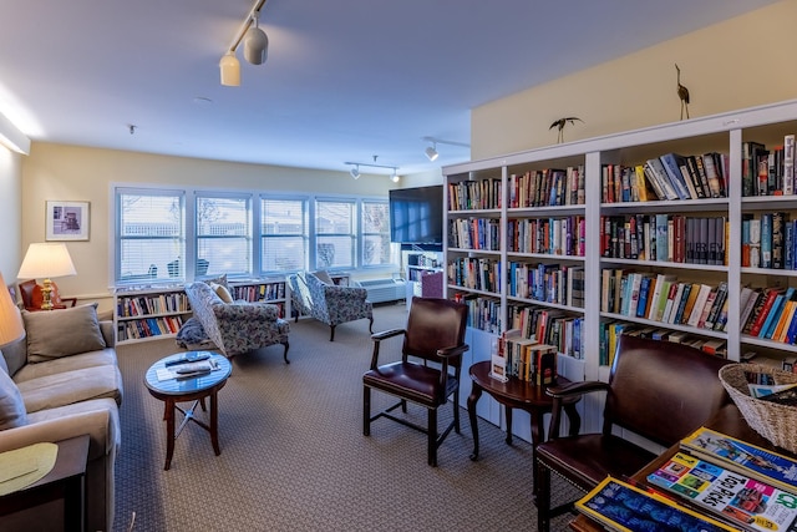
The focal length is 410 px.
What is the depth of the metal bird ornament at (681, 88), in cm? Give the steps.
Edge pixels: (677, 63), (684, 119)
Actual size ≈ 30.9 cm
Size in pixels = sqrt((684 - 677)^2 + (119 - 63)^2) = 56 px
Depth = focal length * actual size / size in pixels = 410 * 30.9 / 56 = 226.2 cm
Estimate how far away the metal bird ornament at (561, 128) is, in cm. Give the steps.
Edge pixels: (579, 118), (556, 142)
Actual size ≈ 23.1 cm
Size in pixels = sqrt((579 - 556)^2 + (142 - 118)^2) = 33 px
Depth = focal length * actual size / size in pixels = 410 * 23.1 / 33 = 287.0 cm
